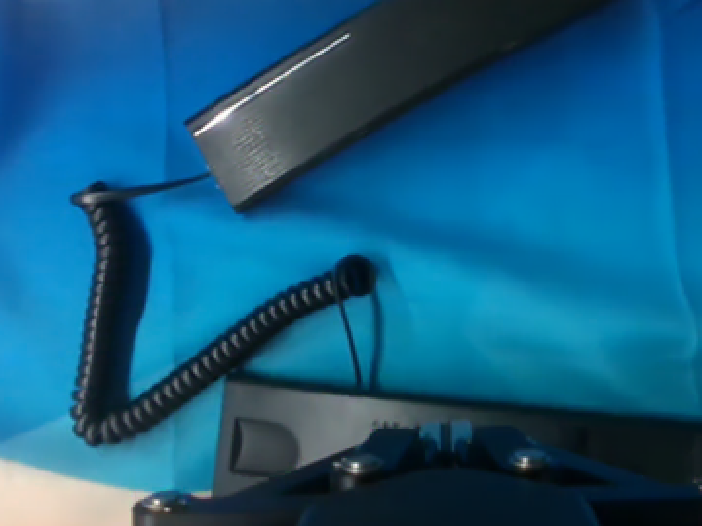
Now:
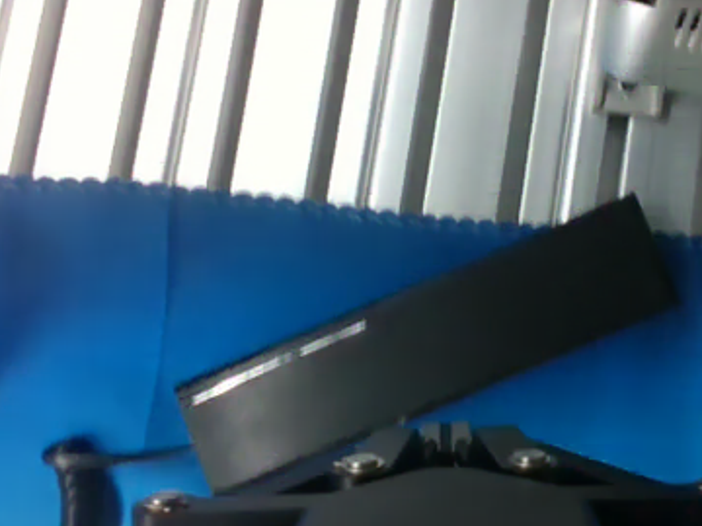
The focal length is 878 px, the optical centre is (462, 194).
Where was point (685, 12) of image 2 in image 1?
out of view
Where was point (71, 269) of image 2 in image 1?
[71, 31]
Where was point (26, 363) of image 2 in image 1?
[41, 123]
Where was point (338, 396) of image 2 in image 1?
[333, 102]
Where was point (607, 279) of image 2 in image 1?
out of view
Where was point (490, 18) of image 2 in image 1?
out of view
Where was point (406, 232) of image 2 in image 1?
out of view
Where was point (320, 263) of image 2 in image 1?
[301, 3]
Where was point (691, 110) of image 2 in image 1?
out of view
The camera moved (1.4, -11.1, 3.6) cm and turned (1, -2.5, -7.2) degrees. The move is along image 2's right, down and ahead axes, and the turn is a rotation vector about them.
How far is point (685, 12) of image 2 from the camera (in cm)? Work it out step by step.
Match in image 1: out of view, so can't triangulate
Depth by eye ~ 17.7 cm
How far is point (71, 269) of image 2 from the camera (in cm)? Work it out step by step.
Match in image 1: (71, 31)
Lens distortion: small
Corrected for the turn = (71, 31) rotated by (-1, 2.5, 7.2) degrees = (139, 5)
Disparity in y = 5 - 269 = -264 px
Pixels from centre = 5 - 194 = -189 px
Depth = (focal length * move down - pixels from centre * move ahead) / disparity = (878 * (-11.1) - (-189) * 3.6) / (-264) = (-9745.8 - (-680.4)) / (-264) = -9065.4 / (-264) = 34.3 cm
